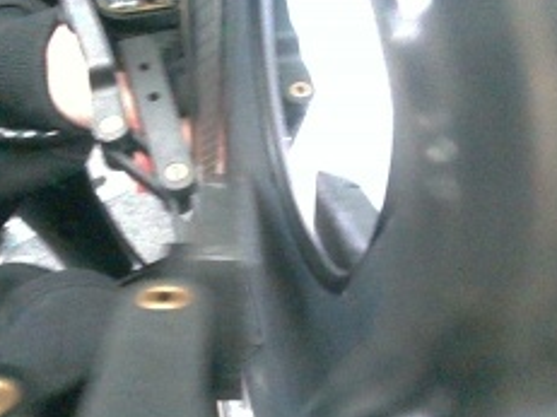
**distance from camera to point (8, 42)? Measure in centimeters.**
about 22.1 cm

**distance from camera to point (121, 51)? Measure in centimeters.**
about 15.1 cm

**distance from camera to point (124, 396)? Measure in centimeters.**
about 5.5 cm

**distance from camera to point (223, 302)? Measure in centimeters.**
about 7.7 cm

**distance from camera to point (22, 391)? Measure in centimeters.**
about 5.5 cm

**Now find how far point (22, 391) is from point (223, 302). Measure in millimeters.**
about 30 mm

